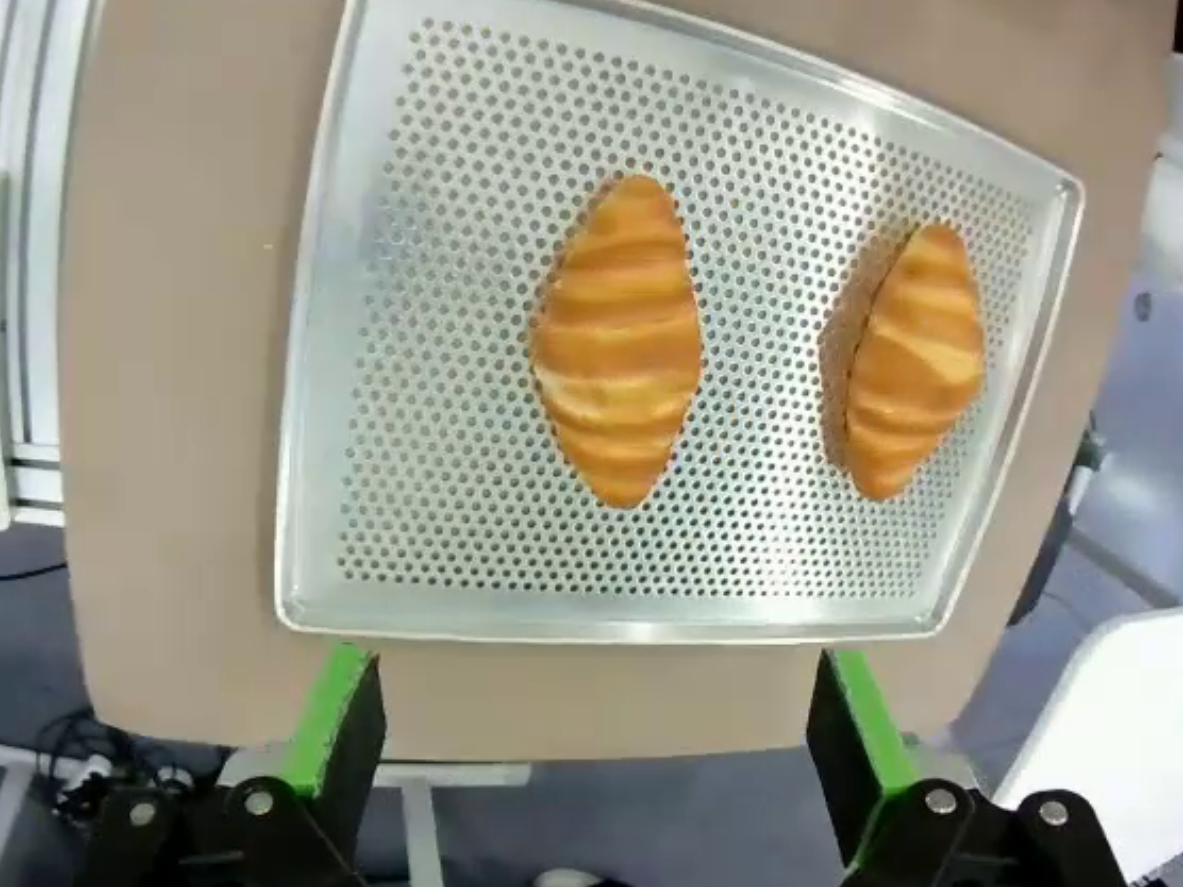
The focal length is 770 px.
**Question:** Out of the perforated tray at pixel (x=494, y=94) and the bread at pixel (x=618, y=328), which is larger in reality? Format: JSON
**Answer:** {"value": "perforated tray"}

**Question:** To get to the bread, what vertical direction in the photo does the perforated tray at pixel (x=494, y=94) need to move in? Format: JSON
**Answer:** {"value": "down"}

